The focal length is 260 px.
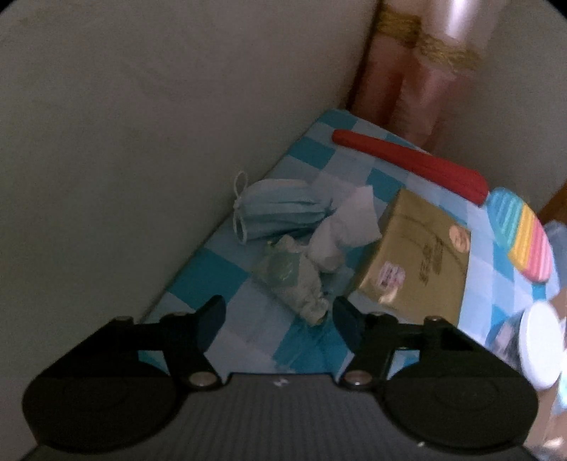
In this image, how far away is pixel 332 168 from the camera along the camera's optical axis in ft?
1.091

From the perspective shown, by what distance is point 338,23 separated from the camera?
25.3 cm

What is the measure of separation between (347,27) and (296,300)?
1.253 feet

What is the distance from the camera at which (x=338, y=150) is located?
1.176ft

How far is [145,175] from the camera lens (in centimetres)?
13.5

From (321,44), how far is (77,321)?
1.173 feet

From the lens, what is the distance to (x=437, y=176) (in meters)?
0.350

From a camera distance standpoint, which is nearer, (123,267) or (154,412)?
(154,412)

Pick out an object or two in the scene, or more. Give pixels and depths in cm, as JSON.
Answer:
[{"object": "crumpled greenish wrapper", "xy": [296, 280], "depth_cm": 20.7}, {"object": "white tissue", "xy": [340, 231], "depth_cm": 20.0}, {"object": "gold tissue pack", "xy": [418, 255], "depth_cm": 19.4}, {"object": "blue face mask", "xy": [276, 209], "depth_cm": 24.0}, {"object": "checked cloth", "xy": [245, 337], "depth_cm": 20.5}]

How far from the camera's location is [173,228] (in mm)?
190

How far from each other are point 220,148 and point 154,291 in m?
0.130

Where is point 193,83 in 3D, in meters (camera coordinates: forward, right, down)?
(0.128, -0.051, -0.090)

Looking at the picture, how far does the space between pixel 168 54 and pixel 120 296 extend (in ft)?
0.517

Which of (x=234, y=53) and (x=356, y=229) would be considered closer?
(x=234, y=53)

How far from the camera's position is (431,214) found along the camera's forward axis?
0.225 metres

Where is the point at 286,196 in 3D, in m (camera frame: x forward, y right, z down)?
(0.247, 0.005, -0.040)

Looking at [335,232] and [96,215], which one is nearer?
[96,215]

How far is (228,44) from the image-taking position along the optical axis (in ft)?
0.429
